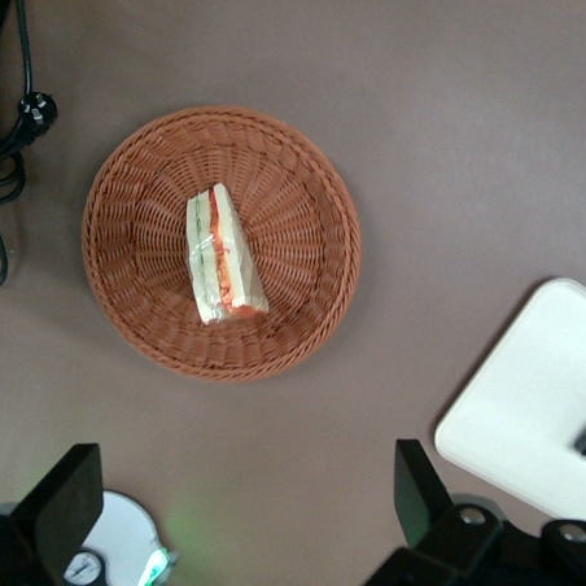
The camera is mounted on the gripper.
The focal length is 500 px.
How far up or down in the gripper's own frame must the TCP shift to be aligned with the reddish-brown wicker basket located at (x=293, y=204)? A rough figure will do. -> It's 7cm up.
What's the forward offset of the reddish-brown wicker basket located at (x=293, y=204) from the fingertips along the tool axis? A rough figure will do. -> Close to 40cm.
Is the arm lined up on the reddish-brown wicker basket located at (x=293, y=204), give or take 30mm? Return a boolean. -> false
